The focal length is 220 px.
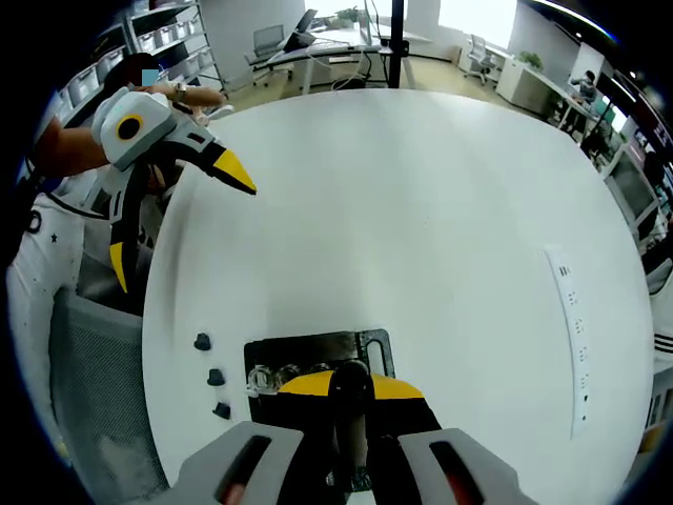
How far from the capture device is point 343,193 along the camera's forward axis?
26.2 cm

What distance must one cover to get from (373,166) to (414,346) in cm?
22.9

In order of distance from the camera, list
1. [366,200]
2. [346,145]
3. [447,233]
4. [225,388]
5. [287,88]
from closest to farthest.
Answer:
[225,388] → [447,233] → [366,200] → [346,145] → [287,88]

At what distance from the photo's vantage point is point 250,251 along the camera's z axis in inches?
9.29

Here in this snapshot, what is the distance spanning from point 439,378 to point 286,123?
0.449 metres

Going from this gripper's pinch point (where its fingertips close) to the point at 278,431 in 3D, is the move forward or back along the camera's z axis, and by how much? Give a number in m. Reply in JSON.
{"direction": "back", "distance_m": 0.072}

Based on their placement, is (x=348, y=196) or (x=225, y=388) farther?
(x=348, y=196)

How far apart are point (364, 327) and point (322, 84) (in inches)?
97.59

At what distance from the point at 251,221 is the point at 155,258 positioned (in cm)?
17.4

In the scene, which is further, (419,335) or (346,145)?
(346,145)

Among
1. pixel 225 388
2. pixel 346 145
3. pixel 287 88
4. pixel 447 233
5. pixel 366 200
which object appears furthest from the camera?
pixel 287 88

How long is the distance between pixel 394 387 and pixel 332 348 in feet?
0.231

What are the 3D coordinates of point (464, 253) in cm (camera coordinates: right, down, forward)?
(13.2, -1.6, 22.4)

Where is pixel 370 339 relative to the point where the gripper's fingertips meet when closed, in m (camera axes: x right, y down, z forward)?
(0.018, 0.003, 0.068)

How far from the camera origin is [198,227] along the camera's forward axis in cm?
25.6

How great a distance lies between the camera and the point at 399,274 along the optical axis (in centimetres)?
21.8

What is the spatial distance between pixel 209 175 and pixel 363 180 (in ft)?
0.601

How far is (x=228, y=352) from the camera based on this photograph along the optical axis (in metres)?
0.193

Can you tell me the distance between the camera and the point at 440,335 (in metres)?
0.192

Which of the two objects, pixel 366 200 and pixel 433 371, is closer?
pixel 433 371

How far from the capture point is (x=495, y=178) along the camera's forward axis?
0.271 m

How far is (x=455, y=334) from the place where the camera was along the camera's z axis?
19.1 centimetres

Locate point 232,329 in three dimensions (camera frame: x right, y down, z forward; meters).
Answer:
(-0.116, 0.064, 0.202)

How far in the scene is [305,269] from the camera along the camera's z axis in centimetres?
22.4

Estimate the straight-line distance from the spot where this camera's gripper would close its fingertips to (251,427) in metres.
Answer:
0.081

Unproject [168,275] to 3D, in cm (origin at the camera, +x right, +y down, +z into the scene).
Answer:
(-23.8, 1.1, 23.0)

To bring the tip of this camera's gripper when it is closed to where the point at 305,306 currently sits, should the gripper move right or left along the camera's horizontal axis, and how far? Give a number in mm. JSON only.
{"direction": "left", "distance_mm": 43}
